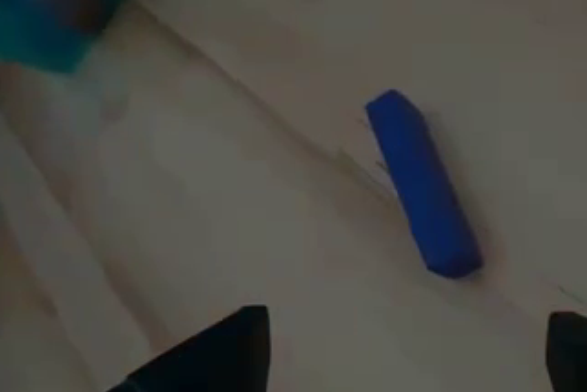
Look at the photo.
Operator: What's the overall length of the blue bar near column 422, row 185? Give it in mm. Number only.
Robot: 80
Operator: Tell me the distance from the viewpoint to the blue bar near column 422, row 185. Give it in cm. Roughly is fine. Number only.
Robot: 22
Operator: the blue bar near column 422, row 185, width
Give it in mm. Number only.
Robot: 20
